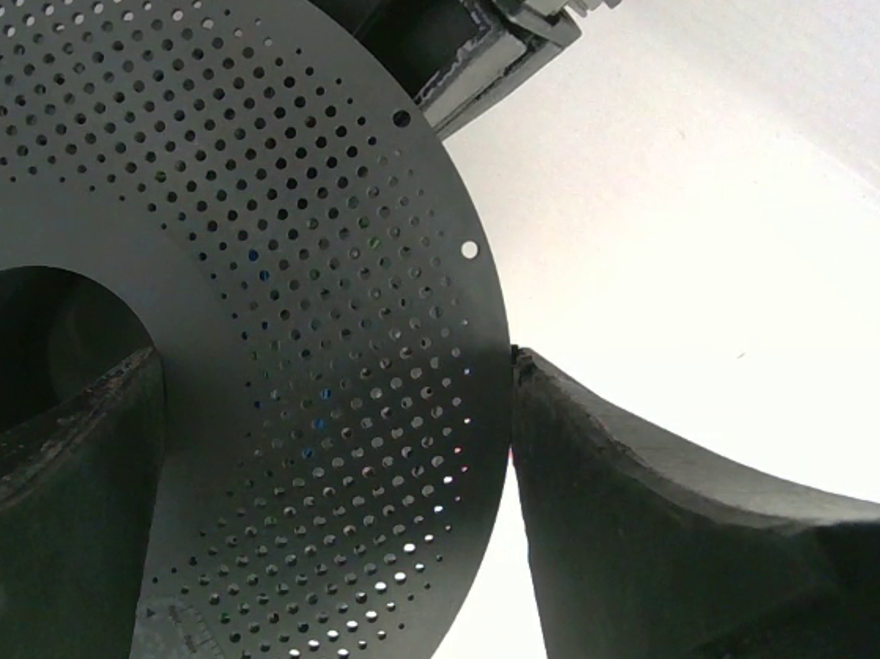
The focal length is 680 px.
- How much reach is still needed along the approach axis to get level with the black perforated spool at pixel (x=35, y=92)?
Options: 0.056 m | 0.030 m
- 0.030 m
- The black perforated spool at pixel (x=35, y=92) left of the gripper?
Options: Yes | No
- Yes
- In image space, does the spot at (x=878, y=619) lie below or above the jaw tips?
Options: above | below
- below
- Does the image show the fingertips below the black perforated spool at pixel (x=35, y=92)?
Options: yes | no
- yes
